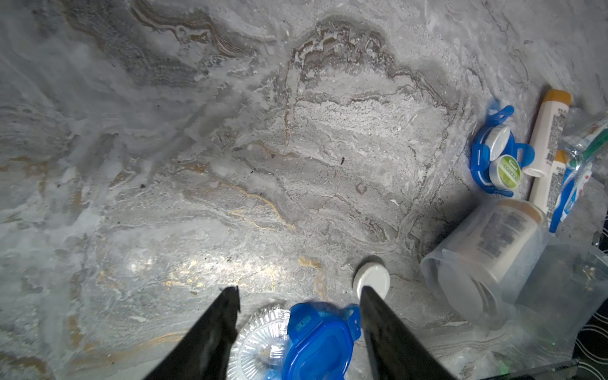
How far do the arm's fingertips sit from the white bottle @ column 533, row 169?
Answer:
41.7 centimeters.
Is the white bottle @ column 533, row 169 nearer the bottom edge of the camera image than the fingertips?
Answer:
No.
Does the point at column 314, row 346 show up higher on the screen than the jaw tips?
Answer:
No.
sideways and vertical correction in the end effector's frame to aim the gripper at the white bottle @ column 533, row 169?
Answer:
34.8 centimeters right, 4.2 centimeters down.
